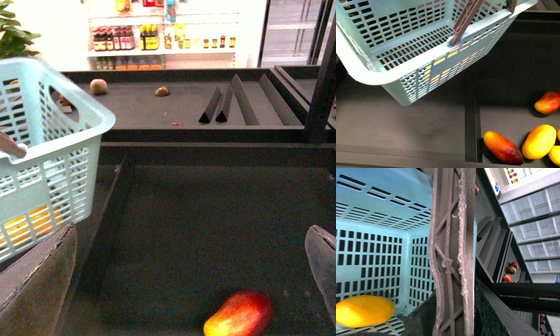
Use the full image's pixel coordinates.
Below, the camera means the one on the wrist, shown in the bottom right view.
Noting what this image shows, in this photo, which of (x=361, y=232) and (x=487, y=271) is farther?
(x=487, y=271)

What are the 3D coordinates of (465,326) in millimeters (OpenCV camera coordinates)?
(9, 37, 69)

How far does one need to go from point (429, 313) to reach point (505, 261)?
40.77 inches

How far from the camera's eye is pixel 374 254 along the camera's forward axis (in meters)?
0.33

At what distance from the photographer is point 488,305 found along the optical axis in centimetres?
7.9

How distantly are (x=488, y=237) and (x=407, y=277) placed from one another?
79.2 cm

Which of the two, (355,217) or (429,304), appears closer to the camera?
(429,304)

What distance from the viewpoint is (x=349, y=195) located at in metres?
0.19

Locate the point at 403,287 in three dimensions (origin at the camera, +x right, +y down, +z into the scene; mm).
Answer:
(-118, 91, 370)

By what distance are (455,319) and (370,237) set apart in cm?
31.3

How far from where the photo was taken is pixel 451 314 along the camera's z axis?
72 mm

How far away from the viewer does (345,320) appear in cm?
24.9

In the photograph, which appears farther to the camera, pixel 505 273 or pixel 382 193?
pixel 505 273

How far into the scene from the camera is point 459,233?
7.8cm

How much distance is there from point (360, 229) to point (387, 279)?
0.13m

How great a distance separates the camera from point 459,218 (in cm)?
7.8

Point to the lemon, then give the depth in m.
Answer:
(365,310), 0.265 m

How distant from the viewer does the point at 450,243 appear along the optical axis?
80 mm
